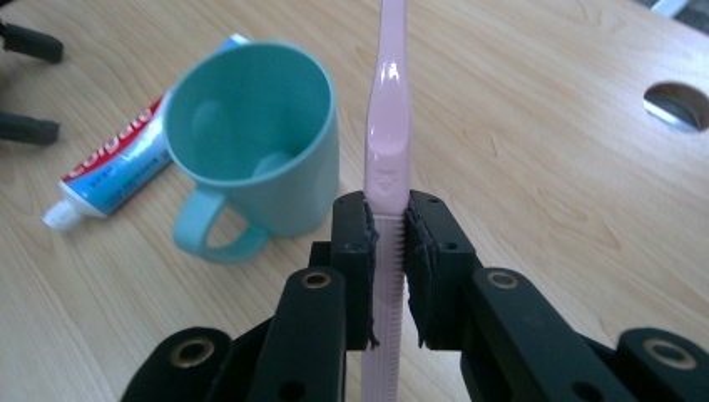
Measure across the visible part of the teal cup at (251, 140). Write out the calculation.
Physical size: about 11.9 cm
Endpoints: (241, 45), (262, 246)
Size in pixels = sqrt((262 - 241)^2 + (246 - 45)^2) = 202 px
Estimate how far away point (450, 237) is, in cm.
8.0
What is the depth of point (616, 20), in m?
0.319
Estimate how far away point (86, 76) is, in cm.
33.7
